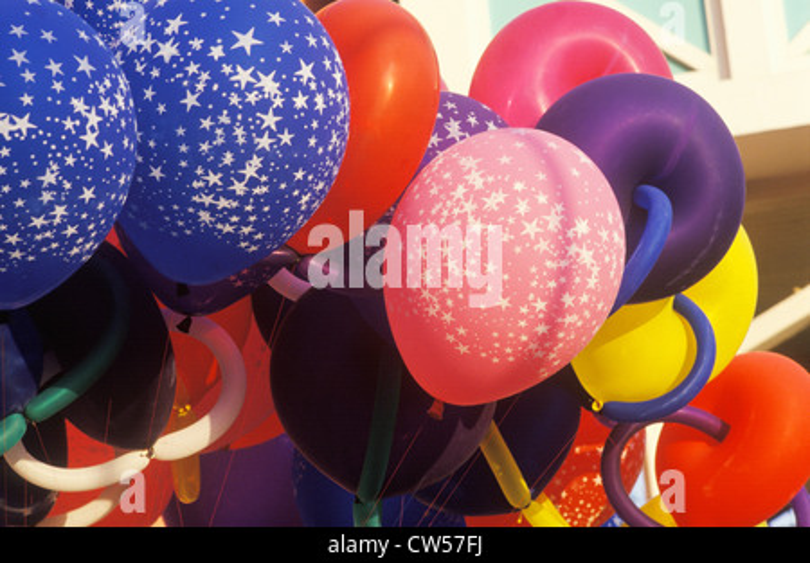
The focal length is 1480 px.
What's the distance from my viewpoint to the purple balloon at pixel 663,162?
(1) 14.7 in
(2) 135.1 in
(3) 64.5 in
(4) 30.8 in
3
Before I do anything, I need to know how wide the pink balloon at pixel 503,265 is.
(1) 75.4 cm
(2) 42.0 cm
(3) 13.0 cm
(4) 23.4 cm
4
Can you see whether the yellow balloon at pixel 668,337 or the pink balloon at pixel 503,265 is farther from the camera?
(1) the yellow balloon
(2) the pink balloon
1
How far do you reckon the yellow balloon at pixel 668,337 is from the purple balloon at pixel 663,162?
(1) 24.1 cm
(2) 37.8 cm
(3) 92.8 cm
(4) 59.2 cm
1
